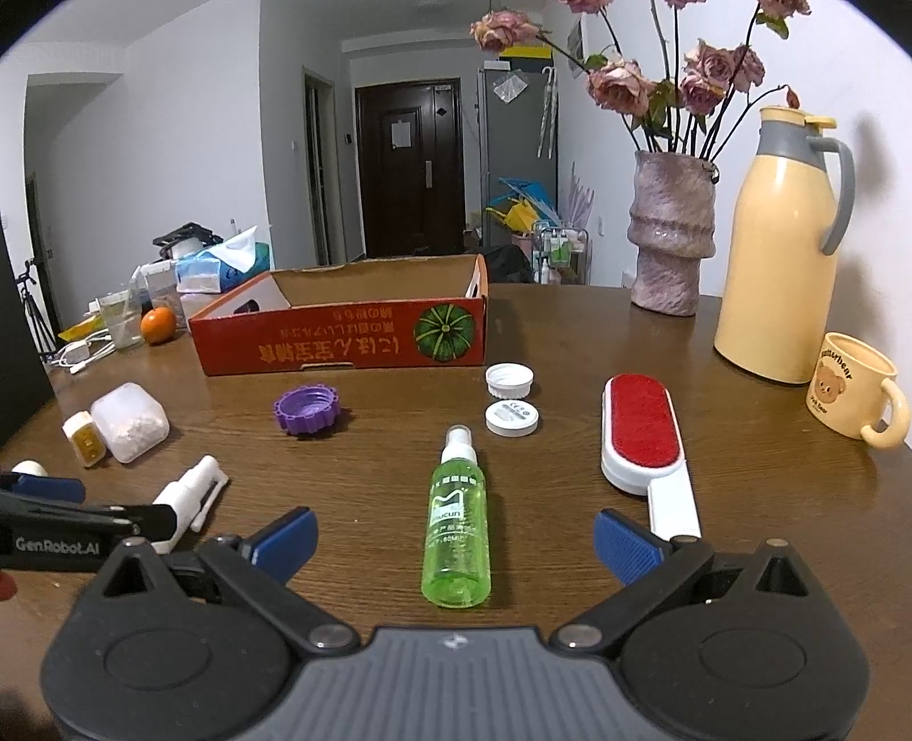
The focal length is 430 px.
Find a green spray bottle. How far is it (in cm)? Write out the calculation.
Position in the image: (459, 533)
Opposite edges: (427, 517), (487, 517)
Span in the image = 487 − 427 = 60 px
Real span ≈ 3.0 cm
Distance from the camera = focal length × real span / span in the image = 430 × 3.0 / 60 = 21.5 cm
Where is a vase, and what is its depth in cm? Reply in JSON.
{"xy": [673, 234], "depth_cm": 49.3}
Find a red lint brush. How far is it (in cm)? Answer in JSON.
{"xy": [644, 445], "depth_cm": 25.3}
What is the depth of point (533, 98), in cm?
235.9
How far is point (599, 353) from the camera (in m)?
0.447
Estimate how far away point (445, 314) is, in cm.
39.1
